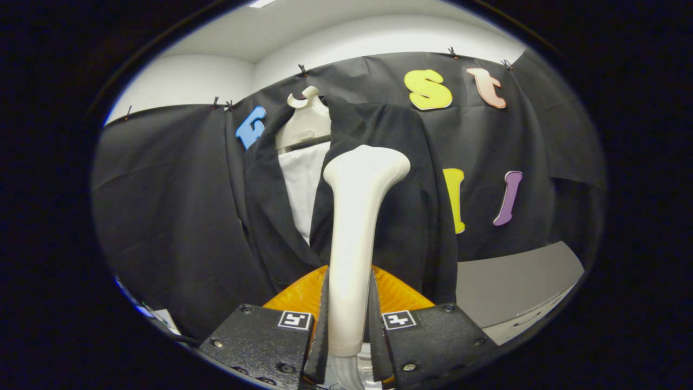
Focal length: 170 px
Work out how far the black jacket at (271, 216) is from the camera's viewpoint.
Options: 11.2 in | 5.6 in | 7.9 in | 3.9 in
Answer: 11.2 in
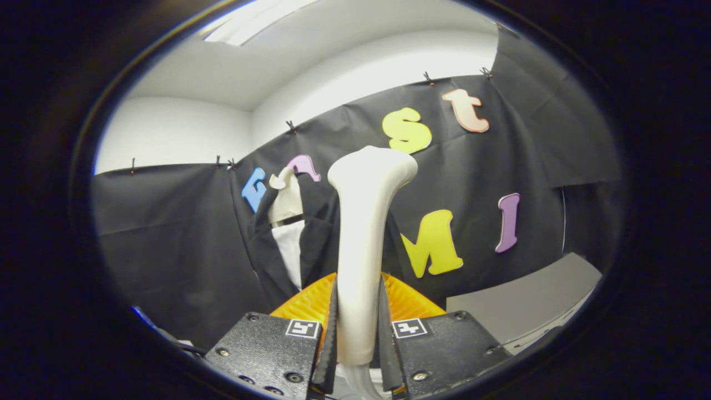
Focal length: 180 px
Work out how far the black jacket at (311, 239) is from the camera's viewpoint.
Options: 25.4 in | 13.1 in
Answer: 13.1 in
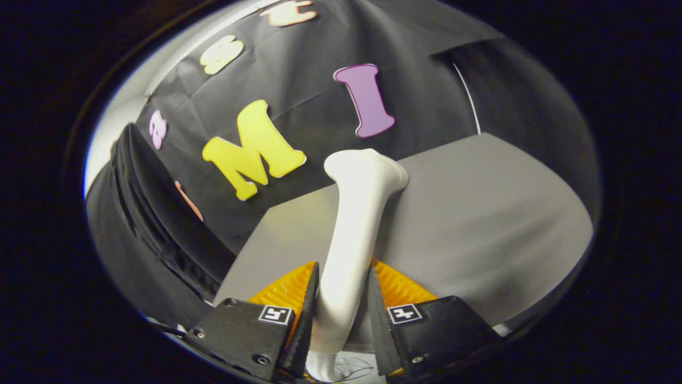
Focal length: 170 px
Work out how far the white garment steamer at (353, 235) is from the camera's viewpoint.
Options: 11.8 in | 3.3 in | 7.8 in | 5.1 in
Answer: 5.1 in
